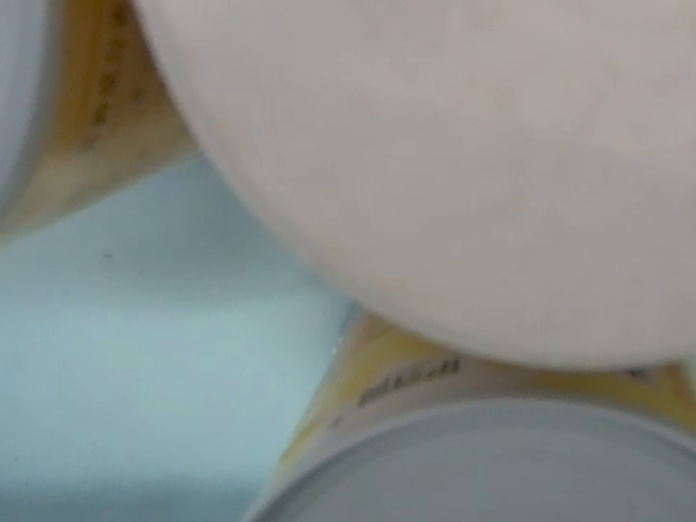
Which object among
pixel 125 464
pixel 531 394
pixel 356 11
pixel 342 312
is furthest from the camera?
pixel 125 464

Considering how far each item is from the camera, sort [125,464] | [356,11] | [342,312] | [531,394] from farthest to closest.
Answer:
[125,464], [342,312], [531,394], [356,11]

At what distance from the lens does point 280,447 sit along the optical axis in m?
0.150

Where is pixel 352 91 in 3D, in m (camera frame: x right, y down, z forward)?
(0.001, -0.011, 0.045)

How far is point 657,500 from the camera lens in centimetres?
6.4

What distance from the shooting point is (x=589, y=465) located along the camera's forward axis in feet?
0.212

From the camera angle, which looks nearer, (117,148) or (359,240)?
(359,240)

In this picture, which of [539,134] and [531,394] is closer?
[539,134]

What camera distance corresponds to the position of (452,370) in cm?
7.2

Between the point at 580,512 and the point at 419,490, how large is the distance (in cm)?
1.7

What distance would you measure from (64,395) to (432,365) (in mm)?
107

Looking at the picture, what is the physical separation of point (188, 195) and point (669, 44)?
10.9 cm

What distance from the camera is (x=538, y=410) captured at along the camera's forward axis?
0.063 metres

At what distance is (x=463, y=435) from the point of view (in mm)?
67

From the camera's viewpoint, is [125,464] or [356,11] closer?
[356,11]

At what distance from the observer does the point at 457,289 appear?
0.163ft

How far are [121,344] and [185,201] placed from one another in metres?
0.033

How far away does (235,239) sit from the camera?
0.446 feet

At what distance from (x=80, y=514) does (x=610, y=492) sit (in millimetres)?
135

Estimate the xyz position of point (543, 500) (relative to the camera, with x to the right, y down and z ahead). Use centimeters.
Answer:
(2.1, 2.3, 6.7)

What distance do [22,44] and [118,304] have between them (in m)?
0.089

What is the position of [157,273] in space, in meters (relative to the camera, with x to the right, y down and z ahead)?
(-0.036, 0.001, 0.142)

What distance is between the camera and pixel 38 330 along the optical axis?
15.3 centimetres
